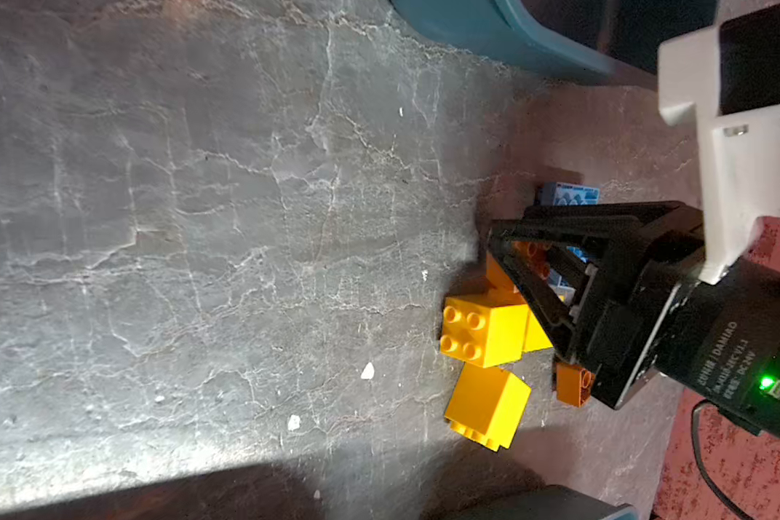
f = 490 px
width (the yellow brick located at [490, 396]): 43 mm
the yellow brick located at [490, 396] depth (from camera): 293 mm
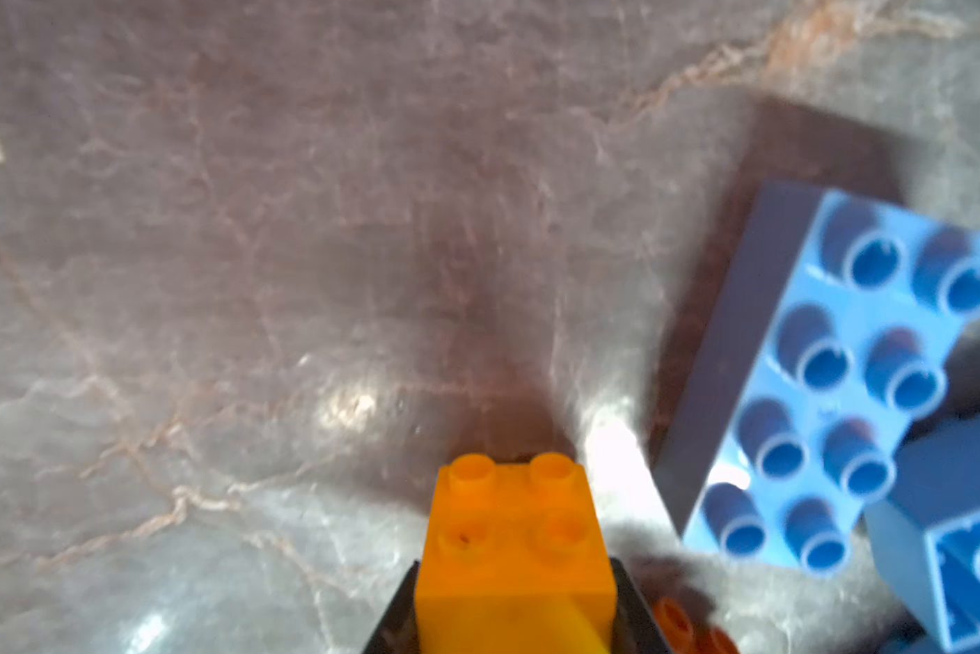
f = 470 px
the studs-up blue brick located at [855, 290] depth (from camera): 71 mm
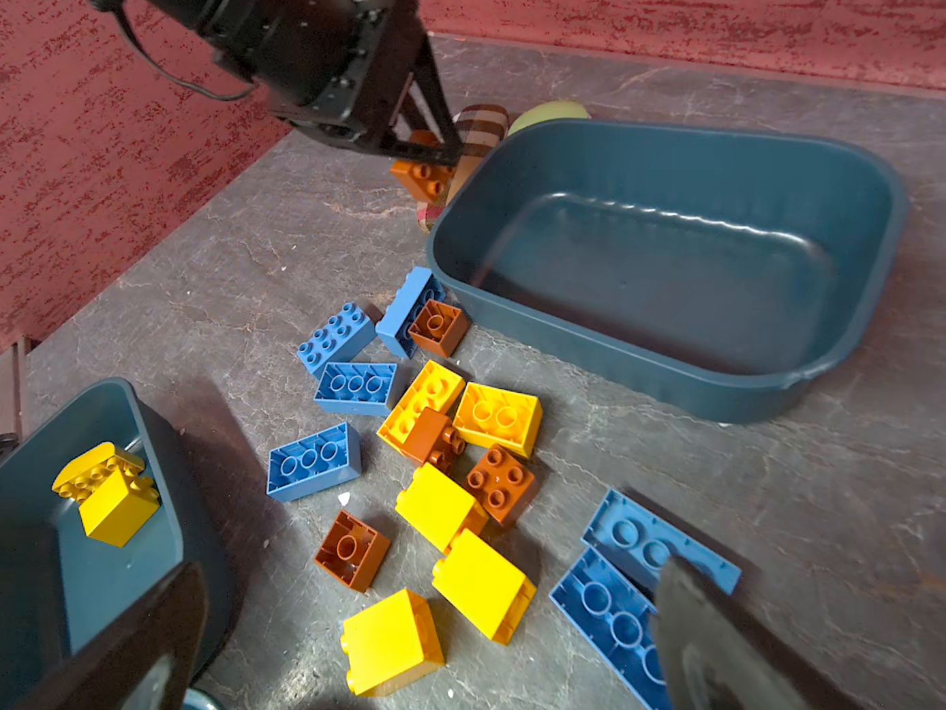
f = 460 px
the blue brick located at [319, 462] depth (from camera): 321 mm
